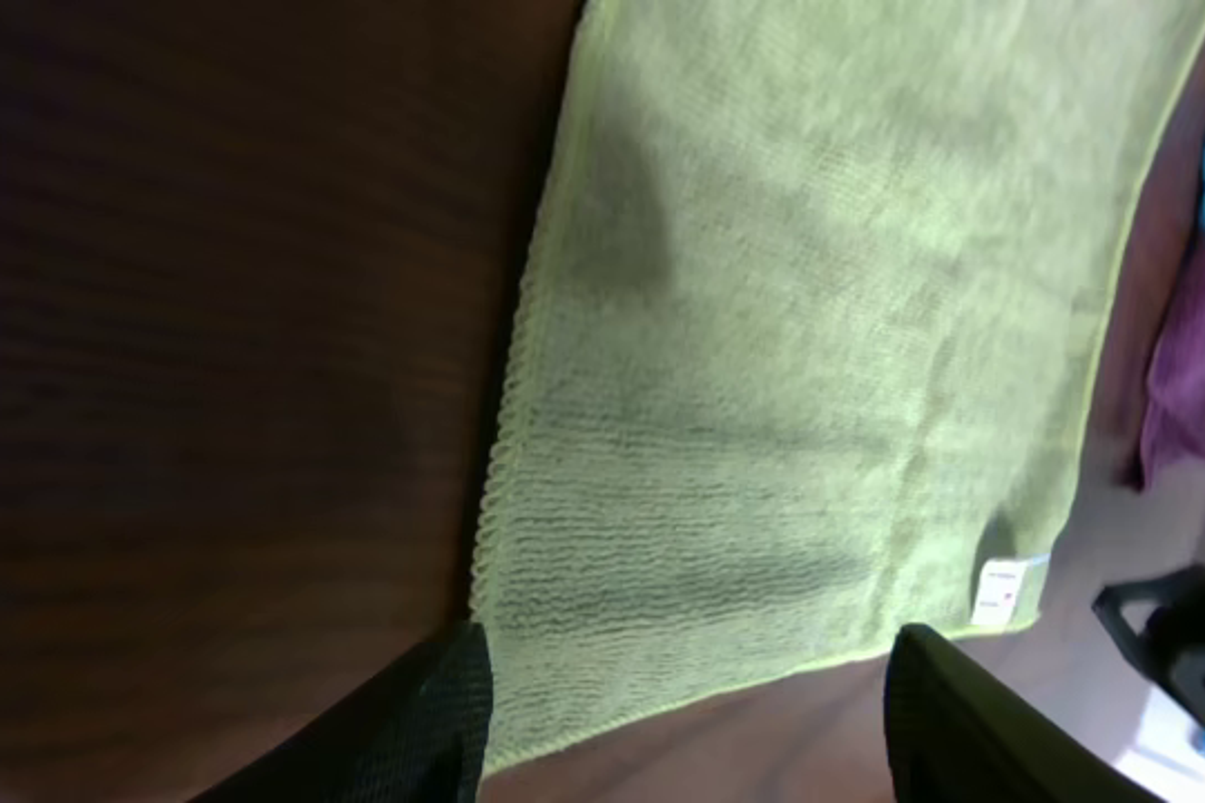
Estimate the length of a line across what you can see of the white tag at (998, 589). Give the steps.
Real size ≈ 3.2 cm
Opposite edges: (989, 626), (1006, 559)
Size in pixels = √((1006 − 989)² + (626 − 559)²) = 69 px
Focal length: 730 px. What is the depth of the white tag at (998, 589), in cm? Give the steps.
Distance = focal length × real size ÷ size in pixels = 730 × 3.2 ÷ 69 = 33.9 cm
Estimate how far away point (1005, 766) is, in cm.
6.2
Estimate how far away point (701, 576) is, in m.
0.177
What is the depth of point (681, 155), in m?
0.141
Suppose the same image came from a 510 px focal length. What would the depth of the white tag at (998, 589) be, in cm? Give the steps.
Distance = focal length × real size ÷ size in pixels = 510 × 3.2 ÷ 69 = 23.7 cm
